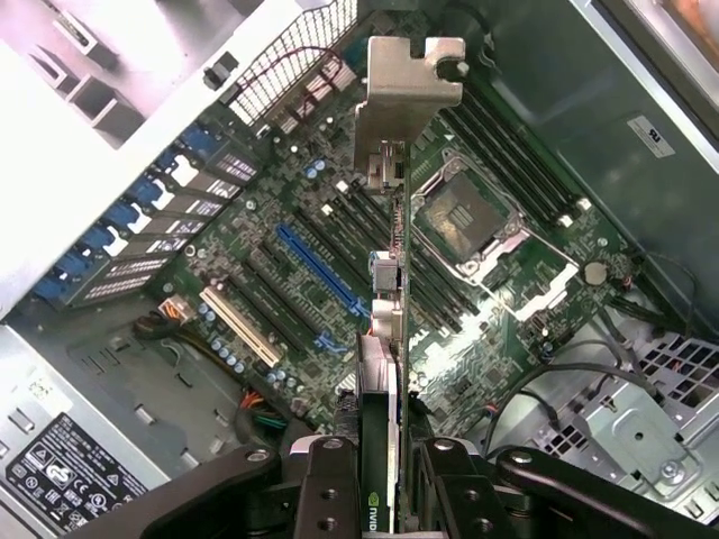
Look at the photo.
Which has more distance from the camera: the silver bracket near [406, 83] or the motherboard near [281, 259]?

The motherboard

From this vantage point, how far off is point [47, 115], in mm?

About 382 millimeters

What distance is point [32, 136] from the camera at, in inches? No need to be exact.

About 15 inches

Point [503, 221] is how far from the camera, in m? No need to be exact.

About 0.37 meters

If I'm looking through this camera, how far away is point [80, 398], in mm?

About 235 millimeters

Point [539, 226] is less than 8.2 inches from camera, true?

No

